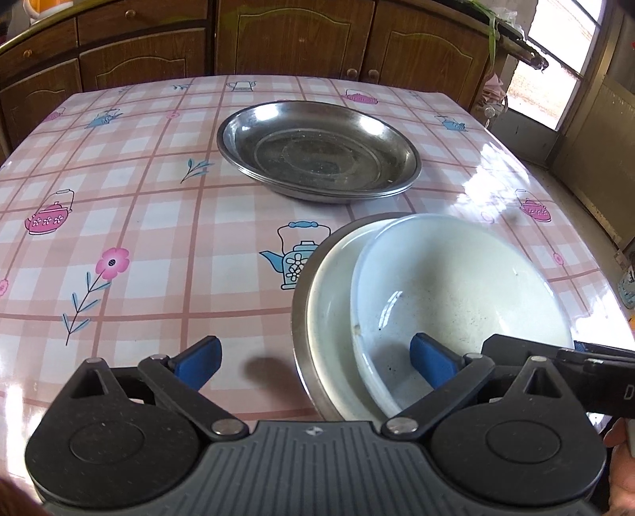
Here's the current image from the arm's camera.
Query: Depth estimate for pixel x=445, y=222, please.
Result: 146 millimetres
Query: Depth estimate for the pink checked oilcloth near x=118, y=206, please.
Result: 227 millimetres
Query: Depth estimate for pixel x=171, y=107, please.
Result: 358 millimetres
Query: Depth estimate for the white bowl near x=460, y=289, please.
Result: 156 millimetres
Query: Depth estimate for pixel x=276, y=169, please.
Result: 276 millimetres
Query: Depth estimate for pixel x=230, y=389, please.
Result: 156 millimetres
